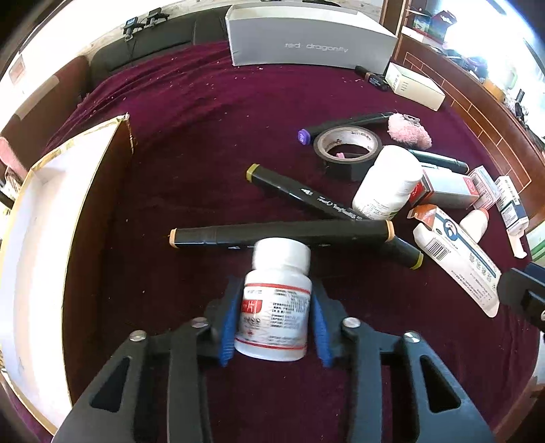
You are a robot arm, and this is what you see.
Tell me how much more distant the point at (351, 141) is than the point at (107, 270). (Unit: centimeters) Roughly is fine. Number only.
Answer: 3
The point at (190, 304): more than 8 centimeters from the lens or not? Answer yes or no.
Answer: Yes
Tell me how far into the scene the point at (201, 302) sits, measured from the camera. (Unit: centimeters) Roughly is fine. Number only.
Answer: 12
Estimate depth: the point at (236, 309). (Unit: centimeters) Roughly is fine. Number only.
Answer: 9
From where this photo was taken, how far away is the point at (306, 312) in centimeters? Roughly is fine. Number only.
Answer: 10
How far into the scene is the point at (228, 264), counting from the camera in centimeters? Roughly is fine. Number only.
Answer: 13
